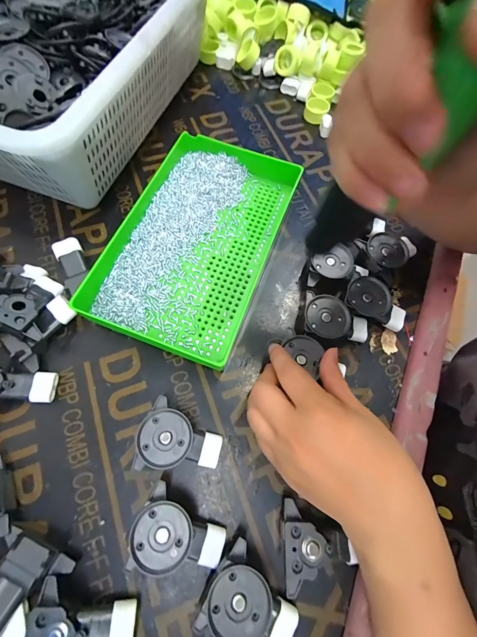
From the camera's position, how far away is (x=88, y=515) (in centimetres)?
22.7

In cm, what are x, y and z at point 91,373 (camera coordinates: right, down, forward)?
(-13.8, 5.1, 26.8)

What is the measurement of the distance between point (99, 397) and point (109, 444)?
0.137 ft

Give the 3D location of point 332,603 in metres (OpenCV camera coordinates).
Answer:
(0.070, 0.214, 0.215)

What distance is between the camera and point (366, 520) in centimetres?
16.8

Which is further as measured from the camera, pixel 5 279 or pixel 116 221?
pixel 116 221

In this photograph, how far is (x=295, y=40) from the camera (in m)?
0.420

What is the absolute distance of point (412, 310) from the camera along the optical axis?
30.5 centimetres

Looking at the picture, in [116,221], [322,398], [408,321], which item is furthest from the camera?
[116,221]

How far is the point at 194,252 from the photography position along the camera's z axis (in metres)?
0.304

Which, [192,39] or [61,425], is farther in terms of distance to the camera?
[192,39]

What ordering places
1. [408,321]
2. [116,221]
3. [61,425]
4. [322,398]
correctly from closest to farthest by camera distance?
1. [322,398]
2. [61,425]
3. [408,321]
4. [116,221]

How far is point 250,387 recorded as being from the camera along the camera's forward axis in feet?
0.890

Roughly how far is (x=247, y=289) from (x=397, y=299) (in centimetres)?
16.4

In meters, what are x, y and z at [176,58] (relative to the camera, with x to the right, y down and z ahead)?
(-0.078, -0.328, 0.362)

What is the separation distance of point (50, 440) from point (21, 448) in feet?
0.076

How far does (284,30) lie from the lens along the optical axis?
419mm

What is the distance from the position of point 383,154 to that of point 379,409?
228 mm

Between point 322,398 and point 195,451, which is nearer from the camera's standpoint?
point 322,398

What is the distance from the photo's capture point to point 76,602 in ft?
0.648

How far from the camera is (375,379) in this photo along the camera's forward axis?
0.906ft

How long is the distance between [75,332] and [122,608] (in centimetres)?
21.9

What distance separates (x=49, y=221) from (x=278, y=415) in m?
0.327
